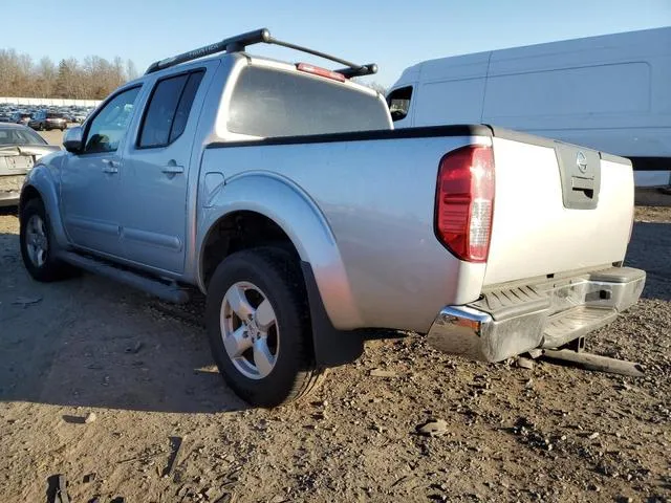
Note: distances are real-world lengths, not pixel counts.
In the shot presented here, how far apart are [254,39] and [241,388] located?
2261mm

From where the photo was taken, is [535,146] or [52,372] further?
[52,372]

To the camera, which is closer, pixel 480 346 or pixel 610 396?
pixel 480 346

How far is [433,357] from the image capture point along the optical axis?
373cm

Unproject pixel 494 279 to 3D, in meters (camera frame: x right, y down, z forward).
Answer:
(0.69, 0.12, 2.33)

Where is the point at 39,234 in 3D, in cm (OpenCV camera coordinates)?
(-308, -18, 554)

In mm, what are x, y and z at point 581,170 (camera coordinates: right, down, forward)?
(1264, -418, 2742)

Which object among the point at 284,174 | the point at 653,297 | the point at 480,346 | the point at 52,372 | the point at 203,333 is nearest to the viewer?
the point at 480,346

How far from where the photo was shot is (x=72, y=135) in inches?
190

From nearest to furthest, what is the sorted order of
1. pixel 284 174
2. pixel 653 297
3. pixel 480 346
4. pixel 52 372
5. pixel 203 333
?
pixel 480 346 < pixel 284 174 < pixel 52 372 < pixel 203 333 < pixel 653 297

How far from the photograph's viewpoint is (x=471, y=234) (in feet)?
7.13

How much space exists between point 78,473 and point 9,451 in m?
0.44

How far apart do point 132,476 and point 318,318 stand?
109cm

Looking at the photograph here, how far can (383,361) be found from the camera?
144 inches

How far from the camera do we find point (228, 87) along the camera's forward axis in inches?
137

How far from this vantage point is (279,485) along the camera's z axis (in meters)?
2.31

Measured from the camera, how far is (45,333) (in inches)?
159

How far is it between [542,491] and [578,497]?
14cm

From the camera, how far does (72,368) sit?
11.3 feet

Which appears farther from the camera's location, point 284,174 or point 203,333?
point 203,333

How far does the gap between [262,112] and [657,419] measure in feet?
9.98

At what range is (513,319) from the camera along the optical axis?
227 centimetres

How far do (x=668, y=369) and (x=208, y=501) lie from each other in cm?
302
